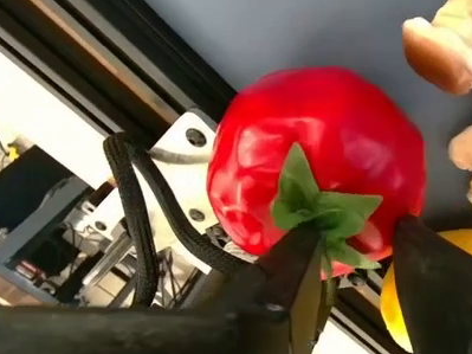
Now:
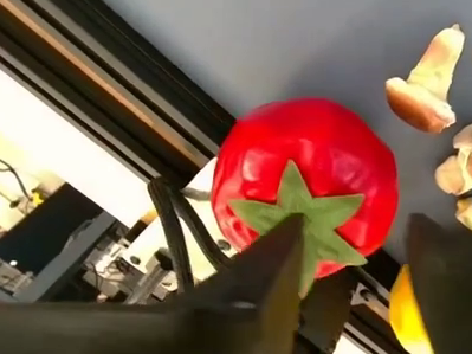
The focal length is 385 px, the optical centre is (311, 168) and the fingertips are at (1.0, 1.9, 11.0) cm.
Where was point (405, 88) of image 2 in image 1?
[429, 31]
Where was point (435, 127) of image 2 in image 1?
[463, 85]
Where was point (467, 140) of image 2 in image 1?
out of view
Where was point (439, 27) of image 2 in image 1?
out of view
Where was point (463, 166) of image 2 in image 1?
out of view
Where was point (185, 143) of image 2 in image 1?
[154, 97]
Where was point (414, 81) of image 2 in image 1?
[442, 22]
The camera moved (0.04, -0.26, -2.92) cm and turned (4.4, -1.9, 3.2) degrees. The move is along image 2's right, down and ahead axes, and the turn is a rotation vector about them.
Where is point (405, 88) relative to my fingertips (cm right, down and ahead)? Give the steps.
Same point in image 1: (429, 31)
Lens distortion: small
Corrected for the turn = (429, 31) rotated by (-4.4, 1.9, -3.2) degrees = (433, 56)
Parallax in y = 56 - 88 = -32 px
Pixels from centre = 56 - 168 = -112 px
Depth = (focal length * move down - pixels from centre * move ahead) / parallax = (385 * (-0.26) - (-112) * (-2.92)) / (-32) = (-100.1 - 327.04) / (-32) = -427.14 / (-32) = 13.3 cm
Right of the camera = (x - centre x) * depth / focal length = (405 - 311) * 13.3 / 385 = 3.2 cm
Down from the camera = (y - centre y) * depth / focal length = (88 - 168) * 13.3 / 385 = -2.8 cm
From the fingertips = (right, down, depth) - fingertips = (3.2, -2.8, 13.3) - (1.0, 1.9, 11.0) = (2.2, -4.7, 2.3) cm
Between the fingers? no
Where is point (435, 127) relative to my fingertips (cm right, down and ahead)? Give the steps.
Same point in image 1: (463, 85)
Lens distortion: small
Corrected for the turn = (463, 85) rotated by (-4.4, 1.9, -3.2) degrees = (472, 106)
Parallax in x = 472 - 435 = 37 px
Pixels from centre = 472 - 311 = 161 px
Depth = (focal length * move right - pixels from centre * move ahead) / parallax = (385 * 0.04 - 161 * (-2.92)) / 37 = (15.4 - (-470.12)) / 37 = 485.52 / 37 = 13.1 cm
Right of the camera = (x - centre x) * depth / focal length = (435 - 311) * 13.1 / 385 = 4.2 cm
Down from the camera = (y - centre y) * depth / focal length = (127 - 168) * 13.1 / 385 = -1.4 cm
From the fingertips = (right, down, depth) - fingertips = (4.2, -1.4, 13.1) - (1.0, 1.9, 11.0) = (3.2, -3.3, 2.1) cm
Between the fingers? no
